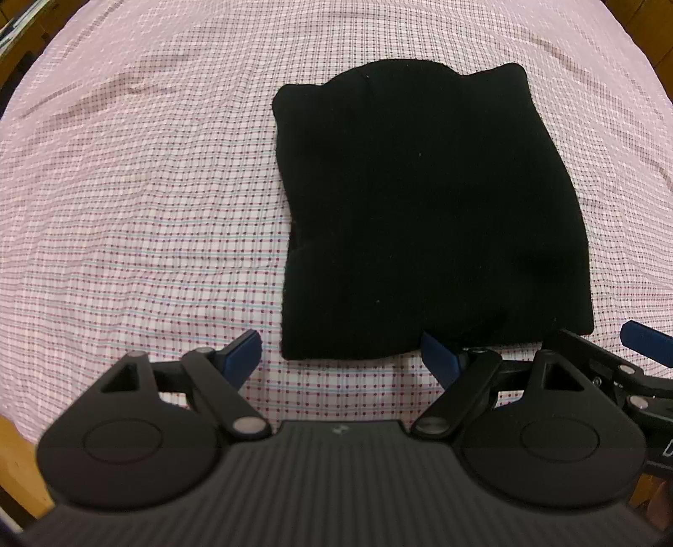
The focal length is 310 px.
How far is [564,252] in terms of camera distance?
0.672ft

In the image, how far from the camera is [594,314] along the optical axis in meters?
0.23

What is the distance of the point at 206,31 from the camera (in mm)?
289

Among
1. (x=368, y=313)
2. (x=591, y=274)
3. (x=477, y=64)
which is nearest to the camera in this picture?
(x=368, y=313)

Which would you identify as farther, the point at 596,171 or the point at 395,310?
the point at 596,171

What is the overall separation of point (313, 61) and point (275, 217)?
18.9 centimetres

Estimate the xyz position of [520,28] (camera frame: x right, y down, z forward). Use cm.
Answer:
(28.4, -37.2, 33.0)

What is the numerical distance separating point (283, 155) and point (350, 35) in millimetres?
198

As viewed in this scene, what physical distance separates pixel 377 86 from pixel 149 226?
0.24 m

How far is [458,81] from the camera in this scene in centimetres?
26.9

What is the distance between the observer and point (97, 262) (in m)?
0.23

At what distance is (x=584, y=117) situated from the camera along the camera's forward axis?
0.989 ft

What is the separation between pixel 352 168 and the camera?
0.757 feet

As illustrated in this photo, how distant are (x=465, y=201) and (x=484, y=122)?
0.314 feet

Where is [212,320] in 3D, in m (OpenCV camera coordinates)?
(-0.095, 0.042, 0.214)

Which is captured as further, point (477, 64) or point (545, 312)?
point (477, 64)

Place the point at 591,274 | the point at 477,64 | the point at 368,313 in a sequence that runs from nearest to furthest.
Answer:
1. the point at 368,313
2. the point at 591,274
3. the point at 477,64

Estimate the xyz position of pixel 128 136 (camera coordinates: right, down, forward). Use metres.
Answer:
(-0.230, -0.136, 0.261)

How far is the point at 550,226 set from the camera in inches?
8.33

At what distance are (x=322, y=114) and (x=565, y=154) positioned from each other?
27.6 centimetres

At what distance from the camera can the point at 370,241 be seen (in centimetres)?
21.5

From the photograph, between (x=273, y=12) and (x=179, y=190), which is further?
(x=273, y=12)

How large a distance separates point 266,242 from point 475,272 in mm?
156
